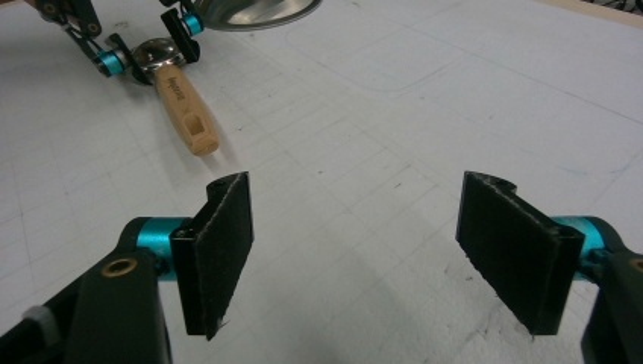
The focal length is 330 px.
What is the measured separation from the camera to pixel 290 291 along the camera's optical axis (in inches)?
5.62

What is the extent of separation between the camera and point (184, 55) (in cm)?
25.8

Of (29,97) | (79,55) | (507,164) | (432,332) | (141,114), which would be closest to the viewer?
(432,332)

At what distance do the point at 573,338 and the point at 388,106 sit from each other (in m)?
0.157

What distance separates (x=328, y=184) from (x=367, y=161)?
0.028 metres

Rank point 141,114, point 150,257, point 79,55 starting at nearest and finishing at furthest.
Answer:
point 150,257 < point 141,114 < point 79,55

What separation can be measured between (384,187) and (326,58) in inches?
5.78

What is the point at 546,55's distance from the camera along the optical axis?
248 millimetres

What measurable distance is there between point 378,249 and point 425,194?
0.136 ft

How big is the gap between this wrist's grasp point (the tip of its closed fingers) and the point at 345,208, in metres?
0.058

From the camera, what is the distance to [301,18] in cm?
33.1

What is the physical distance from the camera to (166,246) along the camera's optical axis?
73 mm

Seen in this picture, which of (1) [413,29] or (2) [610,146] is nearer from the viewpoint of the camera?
(2) [610,146]

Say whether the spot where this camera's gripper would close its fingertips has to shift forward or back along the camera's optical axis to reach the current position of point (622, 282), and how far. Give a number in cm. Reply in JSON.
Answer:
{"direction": "back", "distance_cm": 5.5}

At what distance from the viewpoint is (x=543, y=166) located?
0.176m

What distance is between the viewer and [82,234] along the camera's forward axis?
0.569ft

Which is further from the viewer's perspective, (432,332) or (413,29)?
(413,29)

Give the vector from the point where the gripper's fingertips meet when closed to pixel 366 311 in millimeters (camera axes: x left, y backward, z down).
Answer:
(-10, -22, 45)

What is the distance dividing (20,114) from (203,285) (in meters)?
0.287

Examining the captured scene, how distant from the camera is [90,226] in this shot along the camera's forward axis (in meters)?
0.176

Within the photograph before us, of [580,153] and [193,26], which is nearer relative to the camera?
[580,153]

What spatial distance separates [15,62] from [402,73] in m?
0.357

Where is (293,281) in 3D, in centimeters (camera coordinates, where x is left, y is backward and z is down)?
(1.2, -14.6, 4.4)

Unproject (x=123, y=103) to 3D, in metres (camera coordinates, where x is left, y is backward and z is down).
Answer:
(0.152, -0.253, -0.061)

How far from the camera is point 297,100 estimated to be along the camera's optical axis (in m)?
0.237

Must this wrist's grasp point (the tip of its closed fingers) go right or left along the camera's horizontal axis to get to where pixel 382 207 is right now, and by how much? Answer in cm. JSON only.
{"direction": "right", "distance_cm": 2.3}

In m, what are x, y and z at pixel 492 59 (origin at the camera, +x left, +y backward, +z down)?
(-0.131, -0.250, -0.094)
